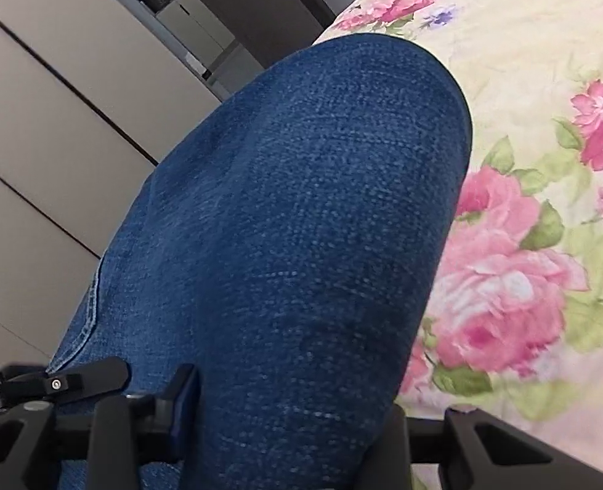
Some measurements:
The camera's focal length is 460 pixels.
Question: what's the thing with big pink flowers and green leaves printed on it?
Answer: a floral fabric covering

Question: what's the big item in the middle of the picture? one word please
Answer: jeans

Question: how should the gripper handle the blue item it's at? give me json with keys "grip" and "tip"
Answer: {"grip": "firm", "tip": "pinch a good fold of it and lift slowly so it doesn't slip or snag"}

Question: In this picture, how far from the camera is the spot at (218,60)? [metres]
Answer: Roughly 3.835 m.

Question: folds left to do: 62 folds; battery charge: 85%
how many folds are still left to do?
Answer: there are 62 folds left to do.

